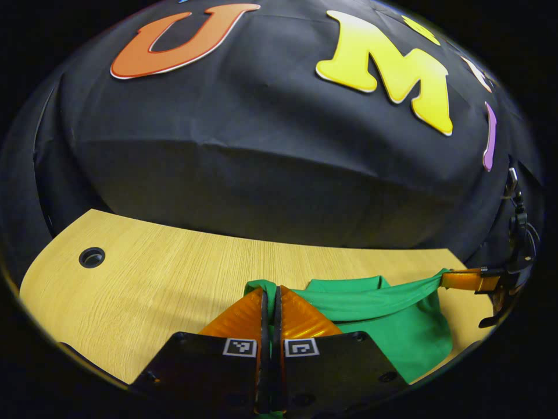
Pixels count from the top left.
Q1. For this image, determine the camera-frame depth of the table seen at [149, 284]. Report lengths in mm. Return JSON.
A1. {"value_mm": 185}

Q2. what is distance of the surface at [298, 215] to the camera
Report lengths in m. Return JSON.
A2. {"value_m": 0.321}

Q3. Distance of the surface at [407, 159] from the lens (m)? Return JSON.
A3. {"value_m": 0.279}

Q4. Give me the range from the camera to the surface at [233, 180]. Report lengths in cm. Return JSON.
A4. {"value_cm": 27.6}

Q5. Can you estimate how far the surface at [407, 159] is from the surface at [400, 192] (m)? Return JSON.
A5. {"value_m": 0.077}

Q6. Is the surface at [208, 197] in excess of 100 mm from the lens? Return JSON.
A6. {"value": true}

